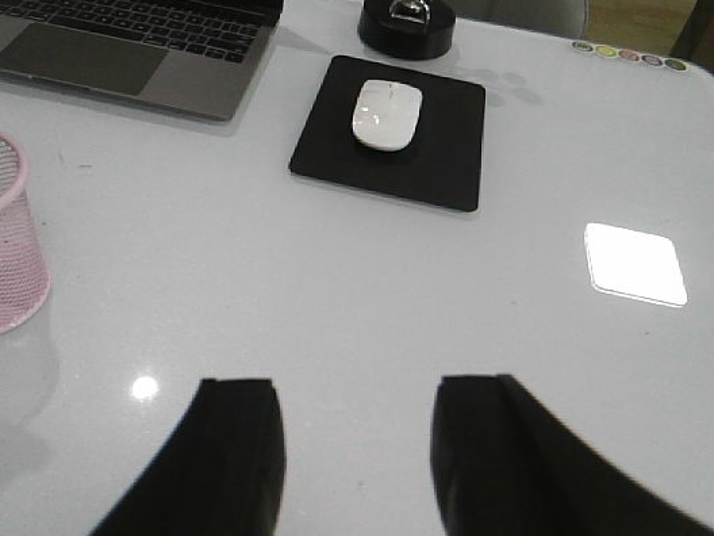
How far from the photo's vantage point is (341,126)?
1.998 ft

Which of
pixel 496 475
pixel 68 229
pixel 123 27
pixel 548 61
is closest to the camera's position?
pixel 496 475

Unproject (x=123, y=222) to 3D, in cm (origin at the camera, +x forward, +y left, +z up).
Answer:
(49.0, 17.3, 3.4)

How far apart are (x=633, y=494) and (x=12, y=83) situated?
2.077ft

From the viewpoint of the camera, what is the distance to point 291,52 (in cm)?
69.1

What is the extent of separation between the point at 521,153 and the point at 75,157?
39.3 cm

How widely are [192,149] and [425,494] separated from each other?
1.109 feet

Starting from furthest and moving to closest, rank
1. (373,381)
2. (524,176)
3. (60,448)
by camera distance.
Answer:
(524,176) > (373,381) > (60,448)

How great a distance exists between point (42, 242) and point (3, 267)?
0.086 m

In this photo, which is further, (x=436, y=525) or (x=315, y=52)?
(x=315, y=52)

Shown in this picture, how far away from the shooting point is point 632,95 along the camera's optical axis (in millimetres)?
729

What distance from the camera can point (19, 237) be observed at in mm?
383

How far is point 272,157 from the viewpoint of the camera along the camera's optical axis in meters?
0.567

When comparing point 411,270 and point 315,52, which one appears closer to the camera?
point 411,270

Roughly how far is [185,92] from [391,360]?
32.3 centimetres

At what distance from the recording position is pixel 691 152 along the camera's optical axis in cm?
66.7

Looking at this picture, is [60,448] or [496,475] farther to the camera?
[60,448]

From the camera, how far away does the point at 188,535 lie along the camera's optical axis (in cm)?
7.2

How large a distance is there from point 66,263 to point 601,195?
1.459ft

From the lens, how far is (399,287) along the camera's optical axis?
48.7 centimetres

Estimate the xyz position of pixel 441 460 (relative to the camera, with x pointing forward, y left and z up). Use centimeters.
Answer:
(10.7, -1.3, -3.0)

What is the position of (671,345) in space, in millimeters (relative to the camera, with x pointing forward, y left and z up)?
(488, -225, -55)

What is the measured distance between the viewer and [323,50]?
0.703 m
